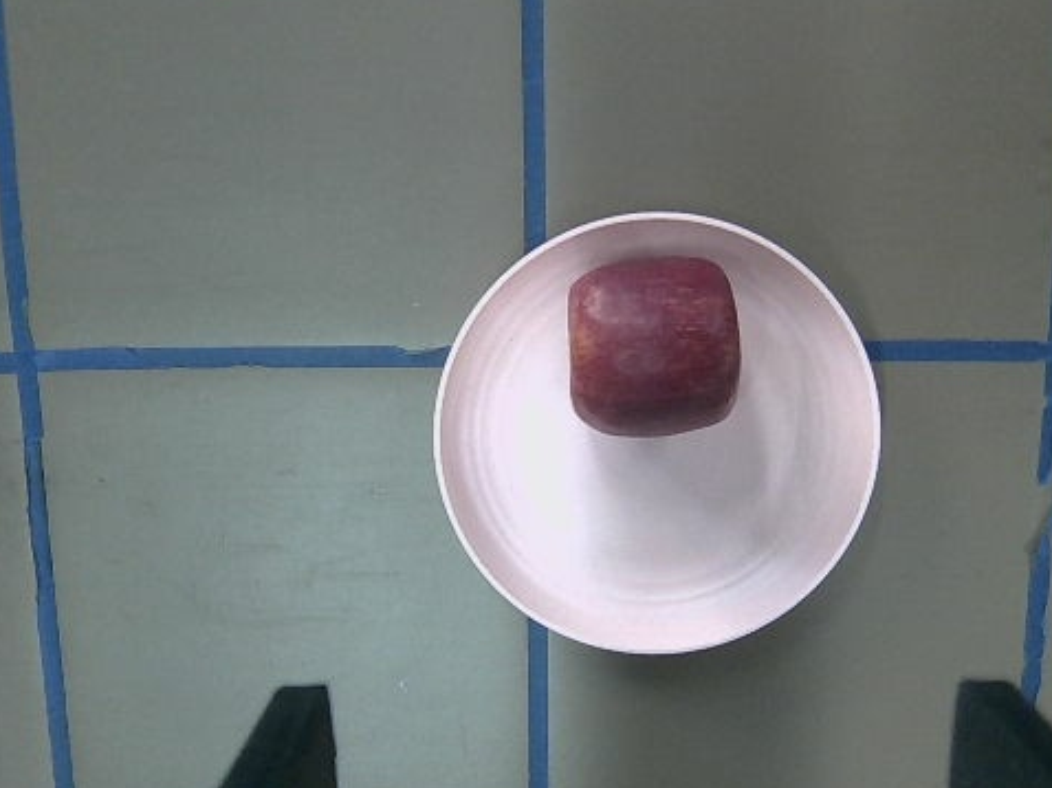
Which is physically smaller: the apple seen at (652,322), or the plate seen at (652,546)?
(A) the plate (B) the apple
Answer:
B
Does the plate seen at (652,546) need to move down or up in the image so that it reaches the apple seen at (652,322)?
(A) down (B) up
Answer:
B
